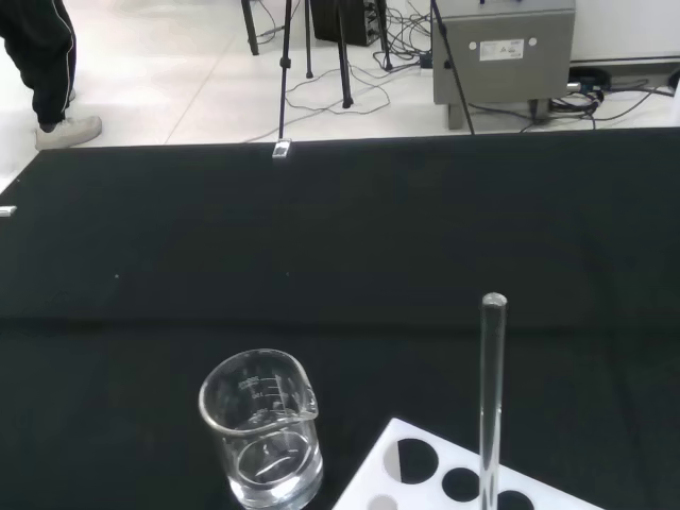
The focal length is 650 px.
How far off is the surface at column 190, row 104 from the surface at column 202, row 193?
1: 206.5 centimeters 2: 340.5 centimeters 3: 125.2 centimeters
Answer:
1: 206.5 centimeters
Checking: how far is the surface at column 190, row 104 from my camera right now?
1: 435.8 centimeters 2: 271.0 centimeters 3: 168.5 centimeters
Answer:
2: 271.0 centimeters
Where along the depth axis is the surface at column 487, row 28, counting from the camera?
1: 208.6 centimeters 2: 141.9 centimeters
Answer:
1: 208.6 centimeters
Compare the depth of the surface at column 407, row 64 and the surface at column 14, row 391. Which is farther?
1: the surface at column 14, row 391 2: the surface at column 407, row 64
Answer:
2: the surface at column 407, row 64
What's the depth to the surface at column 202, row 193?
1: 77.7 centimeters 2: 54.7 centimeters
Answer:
1: 77.7 centimeters
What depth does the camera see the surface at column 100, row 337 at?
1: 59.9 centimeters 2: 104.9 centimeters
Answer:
1: 59.9 centimeters
